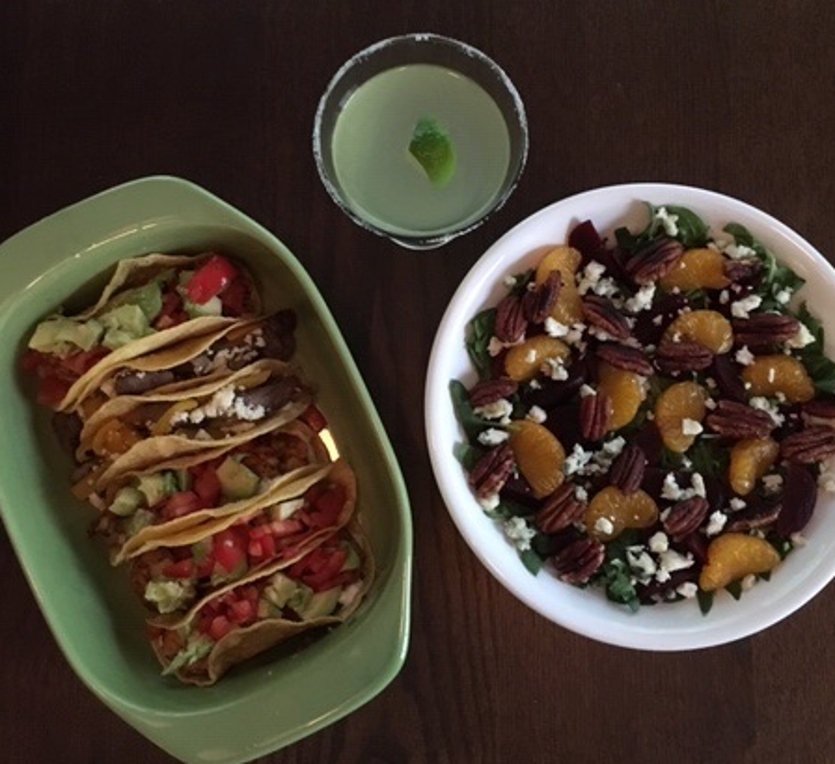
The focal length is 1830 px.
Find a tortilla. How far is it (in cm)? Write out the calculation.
Pixel: (273, 476)
Edge pixels: (94, 533), (321, 440)
Size in the image = √((321 − 94)² + (533 − 440)²) = 245 px
True size ≈ 12.8 cm
Distance from the camera = focal length × true size ÷ size in the image = 1830 × 12.8 ÷ 245 = 95.6 cm
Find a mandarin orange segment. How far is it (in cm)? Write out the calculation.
Pixel: (737, 559)
Edge pixels: (699, 574), (772, 546)
Size in the image = √((772 − 699)² + (574 − 546)²) = 78 px
True size ≈ 3.8 cm
Distance from the camera = focal length × true size ÷ size in the image = 1830 × 3.8 ÷ 78 = 89.2 cm
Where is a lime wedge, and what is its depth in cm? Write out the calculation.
Pixel: (433, 150)
Edge pixels: (422, 118), (444, 185)
Size in the image = √((444 − 422)² + (185 − 118)²) = 71 px
True size ≈ 3.5 cm
Distance from the camera = focal length × true size ÷ size in the image = 1830 × 3.5 ÷ 71 = 90.2 cm
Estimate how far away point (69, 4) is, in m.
0.973
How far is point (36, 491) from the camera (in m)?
0.933
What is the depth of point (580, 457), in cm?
89.9
